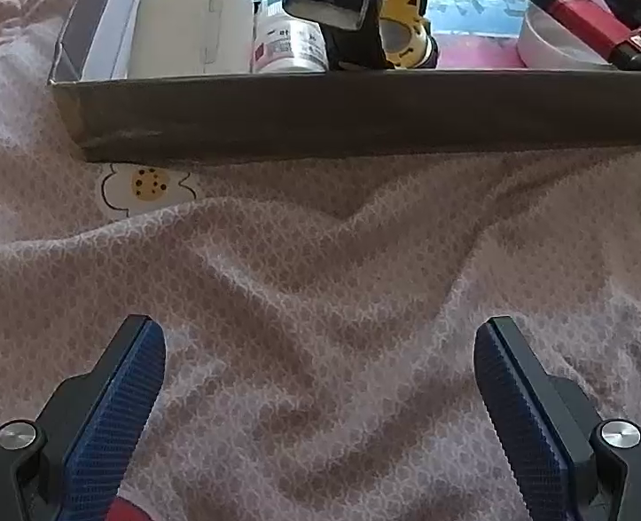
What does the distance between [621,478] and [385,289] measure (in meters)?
0.102

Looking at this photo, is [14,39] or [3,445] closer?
[3,445]

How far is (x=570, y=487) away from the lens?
0.070m

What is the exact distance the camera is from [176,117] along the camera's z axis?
0.170 m

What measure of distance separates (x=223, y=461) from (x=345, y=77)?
4.59 inches

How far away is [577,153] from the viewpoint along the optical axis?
7.79 inches

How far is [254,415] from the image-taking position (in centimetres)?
14.3

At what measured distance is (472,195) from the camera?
0.184m

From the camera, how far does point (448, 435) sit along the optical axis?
0.143 m

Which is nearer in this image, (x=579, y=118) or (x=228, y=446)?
(x=228, y=446)

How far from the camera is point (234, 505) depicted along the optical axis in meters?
0.131

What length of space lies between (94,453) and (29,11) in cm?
24.3

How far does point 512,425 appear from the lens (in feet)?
0.312

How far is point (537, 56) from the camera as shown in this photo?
7.91 inches

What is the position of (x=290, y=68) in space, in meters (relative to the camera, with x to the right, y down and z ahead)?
(-0.010, -0.061, 0.168)

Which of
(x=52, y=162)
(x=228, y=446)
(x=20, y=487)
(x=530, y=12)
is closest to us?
(x=20, y=487)

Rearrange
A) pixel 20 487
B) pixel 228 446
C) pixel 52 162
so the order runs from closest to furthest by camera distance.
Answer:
pixel 20 487 → pixel 228 446 → pixel 52 162

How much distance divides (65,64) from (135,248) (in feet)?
0.249

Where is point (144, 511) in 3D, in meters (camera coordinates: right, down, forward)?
(-0.045, 0.068, 0.129)

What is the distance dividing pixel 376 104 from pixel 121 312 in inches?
4.02

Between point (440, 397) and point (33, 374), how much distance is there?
0.115 metres

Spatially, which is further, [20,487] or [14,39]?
[14,39]

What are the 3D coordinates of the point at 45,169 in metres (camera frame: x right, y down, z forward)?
(-0.095, -0.029, 0.171)
